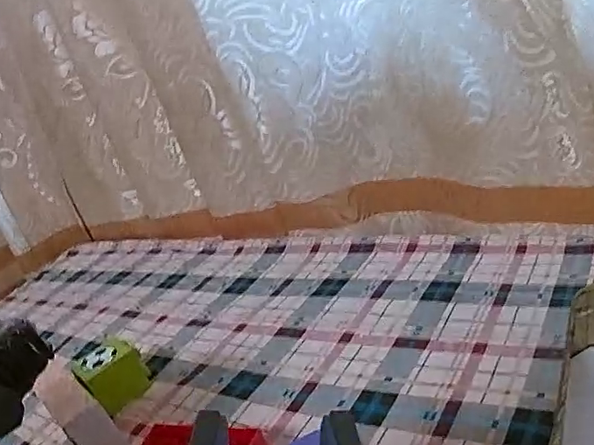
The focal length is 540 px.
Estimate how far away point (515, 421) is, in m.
0.227
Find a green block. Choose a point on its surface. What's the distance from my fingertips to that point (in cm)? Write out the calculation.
Where the fingertips would meet: pixel (274, 436), depth ≈ 12.9 cm
Green block: pixel (110, 366), depth ≈ 33.1 cm
Forward = object depth - fingertip depth = 33.1 - 12.9 = 20.2 cm
Right of the fingertips ≈ -10.2 cm
Down from the fingertips ≈ 1.3 cm
Distance = sqrt(forward^2 + right^2 + down^2) = sqrt(20.2^2 + (-10.2)^2 + 1.3^2) = 22.7 cm
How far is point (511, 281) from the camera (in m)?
0.323
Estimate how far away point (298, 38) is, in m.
0.385
